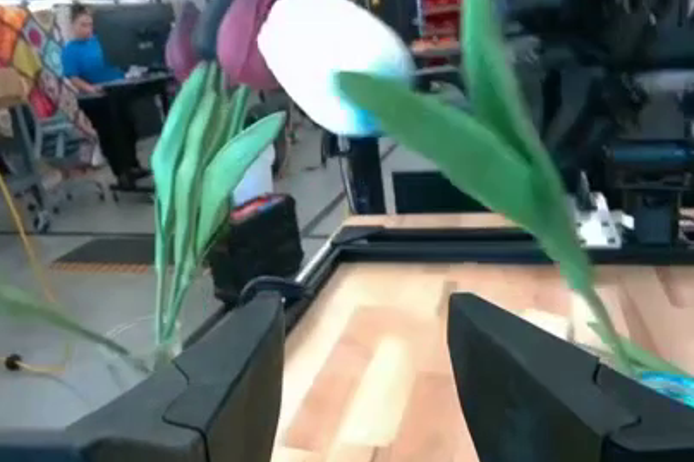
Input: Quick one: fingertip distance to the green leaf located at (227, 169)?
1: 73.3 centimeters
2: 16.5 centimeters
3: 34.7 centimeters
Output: 2
